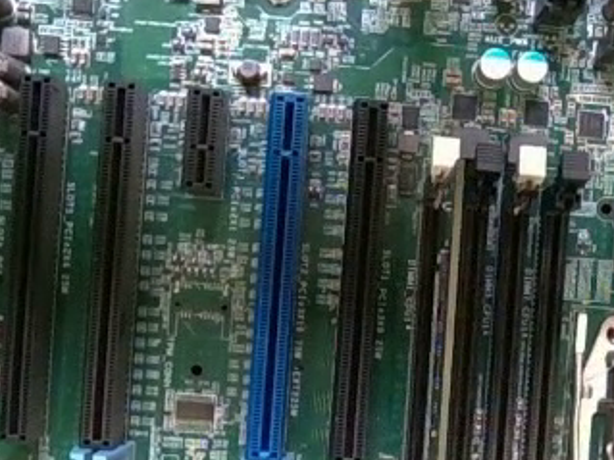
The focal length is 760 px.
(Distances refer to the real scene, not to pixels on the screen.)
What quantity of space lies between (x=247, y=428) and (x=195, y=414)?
0.053 feet

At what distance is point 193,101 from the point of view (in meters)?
0.191

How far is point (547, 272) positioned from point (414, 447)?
0.056 metres

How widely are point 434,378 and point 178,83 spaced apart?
9.9cm

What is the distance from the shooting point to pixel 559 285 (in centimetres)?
18.6

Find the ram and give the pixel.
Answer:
(453, 328)

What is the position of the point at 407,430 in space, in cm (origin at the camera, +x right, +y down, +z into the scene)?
(2.5, 5.1, 18.7)

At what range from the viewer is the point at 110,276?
187 mm

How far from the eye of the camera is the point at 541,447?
0.601ft

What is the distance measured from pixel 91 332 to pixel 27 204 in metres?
0.034

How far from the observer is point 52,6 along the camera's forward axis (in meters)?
0.204

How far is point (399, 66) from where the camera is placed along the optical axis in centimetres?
19.9

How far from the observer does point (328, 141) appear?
198 millimetres

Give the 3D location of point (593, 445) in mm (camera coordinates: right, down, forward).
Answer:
(73, 55, 184)

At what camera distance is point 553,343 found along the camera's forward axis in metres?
0.185
